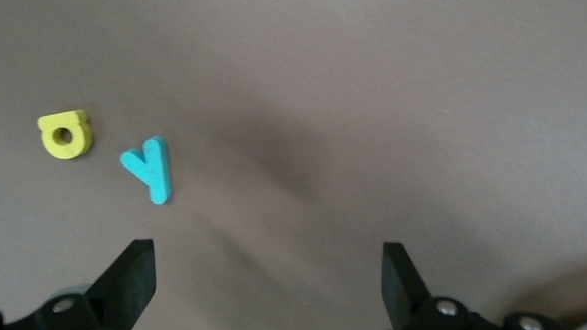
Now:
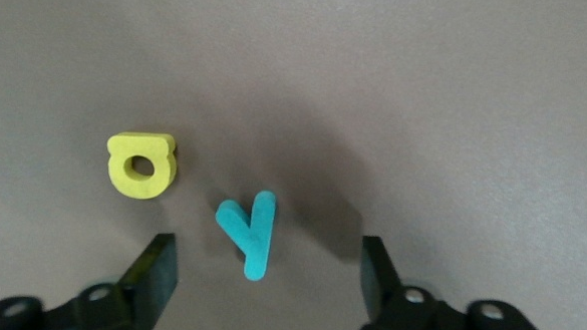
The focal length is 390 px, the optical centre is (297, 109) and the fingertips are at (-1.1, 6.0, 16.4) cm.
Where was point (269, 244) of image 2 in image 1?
[164, 174]
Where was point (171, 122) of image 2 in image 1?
[81, 100]
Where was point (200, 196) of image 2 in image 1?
[112, 150]
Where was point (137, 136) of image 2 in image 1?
[57, 114]
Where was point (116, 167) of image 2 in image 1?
[47, 139]
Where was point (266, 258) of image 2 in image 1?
[164, 184]
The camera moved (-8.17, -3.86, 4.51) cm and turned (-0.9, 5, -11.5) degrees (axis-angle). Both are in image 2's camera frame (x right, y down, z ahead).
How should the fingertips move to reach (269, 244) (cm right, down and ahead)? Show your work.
Match in image 1: (164, 174)
Lens distortion: small
Corrected for the turn = (164, 174) rotated by (0.9, -5, 11.5) degrees = (115, 138)
Parallax in x = 115 - 269 = -154 px
Pixels from centre = 115 - 297 = -182 px
Depth = (focal length * move right - pixels from centre * move ahead) / parallax = (390 * (-8.17) - (-182) * 4.51) / (-154) = (-3186.3 - (-820.82)) / (-154) = -2365.48 / (-154) = 15.4 cm
Right of the camera = (x - centre x) * depth / focal length = (269 - 297) * 15.4 / 390 = -1.1 cm
Down from the camera = (y - centre y) * depth / focal length = (244 - 109) * 15.4 / 390 = 5.3 cm
Offset = (right, down, depth) - fingertips = (-1.1, 5.3, 15.4) - (-1.1, 6.0, 16.4) = (0.0, -0.7, -1.0) cm
Would closing now pinch that exact spot? yes
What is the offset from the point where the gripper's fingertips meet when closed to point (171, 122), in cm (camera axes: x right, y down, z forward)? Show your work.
Match in image 1: (81, 100)
Lens distortion: small
Corrected for the turn = (81, 100) rotated by (0.9, -5, 11.5) degrees = (41, 44)
Parallax in x = 41 - 171 = -130 px
Pixels from centre = 41 - 297 = -256 px
Depth = (focal length * move right - pixels from centre * move ahead) / parallax = (390 * (-8.17) - (-256) * 4.51) / (-130) = (-3186.3 - (-1154.56)) / (-130) = -2031.74 / (-130) = 15.6 cm
Right of the camera = (x - centre x) * depth / focal length = (171 - 297) * 15.6 / 390 = -5.0 cm
Down from the camera = (y - centre y) * depth / focal length = (122 - 109) * 15.6 / 390 = 0.5 cm
Offset = (right, down, depth) - fingertips = (-5.0, 0.5, 15.6) - (-1.1, 6.0, 16.4) = (-3.9, -5.5, -0.8) cm
Would closing now pinch that exact spot? no
